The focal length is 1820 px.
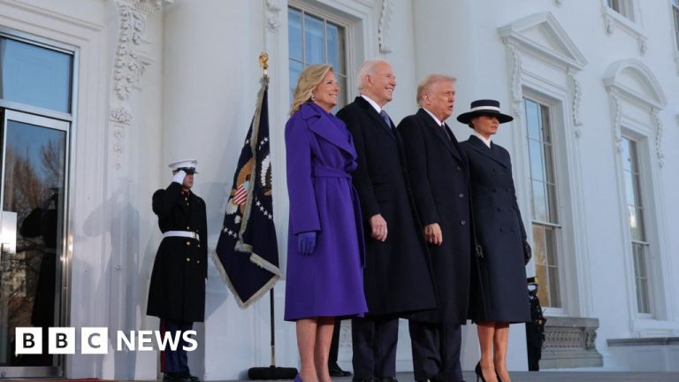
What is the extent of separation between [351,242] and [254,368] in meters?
5.37

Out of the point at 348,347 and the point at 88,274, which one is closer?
the point at 88,274

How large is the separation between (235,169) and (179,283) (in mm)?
1886

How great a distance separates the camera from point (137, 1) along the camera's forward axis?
1398cm

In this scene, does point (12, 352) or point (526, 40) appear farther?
point (526, 40)

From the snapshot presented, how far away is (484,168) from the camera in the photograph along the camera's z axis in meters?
10.1

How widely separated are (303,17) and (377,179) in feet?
27.3

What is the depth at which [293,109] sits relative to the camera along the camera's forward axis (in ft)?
28.6

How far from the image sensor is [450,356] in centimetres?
924

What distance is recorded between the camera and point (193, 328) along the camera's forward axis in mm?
13555

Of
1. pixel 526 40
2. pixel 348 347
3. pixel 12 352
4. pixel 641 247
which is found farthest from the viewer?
pixel 641 247

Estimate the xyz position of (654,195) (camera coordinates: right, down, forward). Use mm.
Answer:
(4503, 69, 26047)

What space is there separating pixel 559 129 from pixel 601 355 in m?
2.81

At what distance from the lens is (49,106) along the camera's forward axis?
42.7 ft

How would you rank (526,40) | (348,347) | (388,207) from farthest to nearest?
(526,40)
(348,347)
(388,207)

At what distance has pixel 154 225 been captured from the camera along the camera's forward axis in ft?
45.2

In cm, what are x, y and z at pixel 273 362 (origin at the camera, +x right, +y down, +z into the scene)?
(-48, 124, 1320)

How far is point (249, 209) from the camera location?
13.0 meters

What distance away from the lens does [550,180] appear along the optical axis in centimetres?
2209

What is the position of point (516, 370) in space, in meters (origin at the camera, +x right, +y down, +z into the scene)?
(1.73, 1.76, 17.80)

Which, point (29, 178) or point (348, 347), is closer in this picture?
point (29, 178)

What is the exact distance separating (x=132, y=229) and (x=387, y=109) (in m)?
5.04

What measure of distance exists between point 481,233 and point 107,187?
13.5 feet
